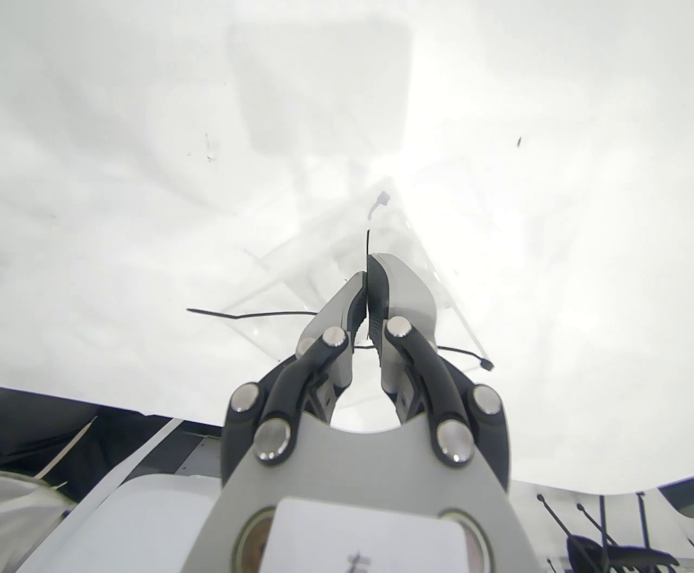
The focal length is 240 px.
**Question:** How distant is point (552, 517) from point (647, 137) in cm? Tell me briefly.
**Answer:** I get 361.0 centimetres.

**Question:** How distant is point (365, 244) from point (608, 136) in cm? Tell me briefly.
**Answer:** I get 11.6 centimetres.

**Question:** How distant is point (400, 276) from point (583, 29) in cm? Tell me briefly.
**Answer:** I get 10.8 centimetres.

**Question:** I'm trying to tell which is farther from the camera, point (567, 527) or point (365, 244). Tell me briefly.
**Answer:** It would be point (567, 527).

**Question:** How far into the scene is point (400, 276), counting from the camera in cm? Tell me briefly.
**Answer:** 10.2 centimetres or so.

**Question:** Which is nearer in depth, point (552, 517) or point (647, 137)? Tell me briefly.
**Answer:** The closer one is point (647, 137).

